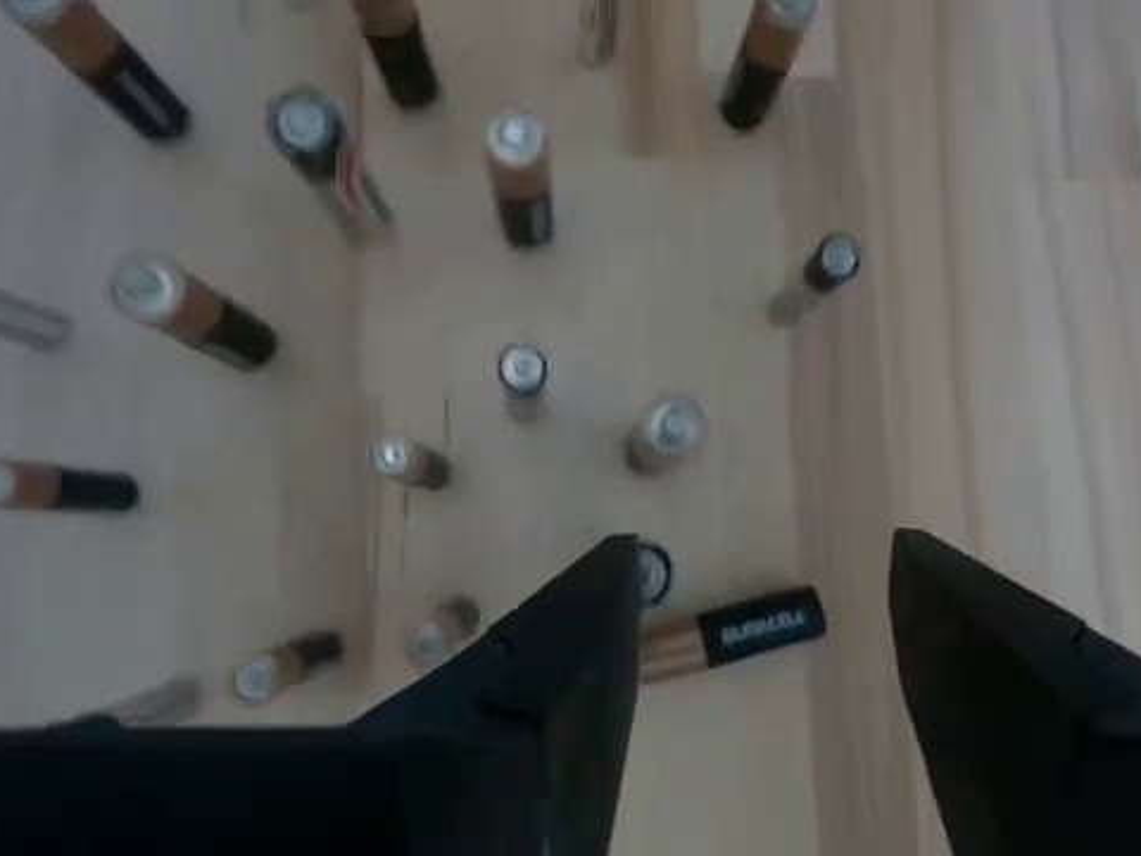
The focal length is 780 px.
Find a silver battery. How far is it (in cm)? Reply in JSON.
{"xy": [666, 436], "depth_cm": 15.5}
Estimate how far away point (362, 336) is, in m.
0.198
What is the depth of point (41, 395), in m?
0.186
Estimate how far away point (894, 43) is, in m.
0.229
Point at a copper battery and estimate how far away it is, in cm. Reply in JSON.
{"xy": [8, 486], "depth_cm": 14.4}
